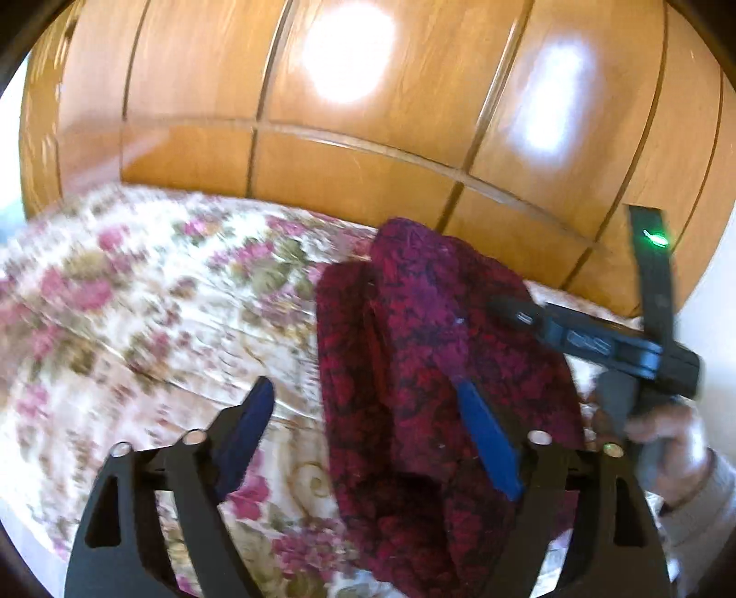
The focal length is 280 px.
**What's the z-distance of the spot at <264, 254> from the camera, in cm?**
36.5cm

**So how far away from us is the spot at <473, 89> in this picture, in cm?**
37.3cm

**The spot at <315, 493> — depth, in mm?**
170mm

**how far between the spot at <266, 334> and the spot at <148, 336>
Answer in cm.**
12.9cm

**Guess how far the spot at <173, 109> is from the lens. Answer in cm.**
38.5cm

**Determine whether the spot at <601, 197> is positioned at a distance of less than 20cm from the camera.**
nope

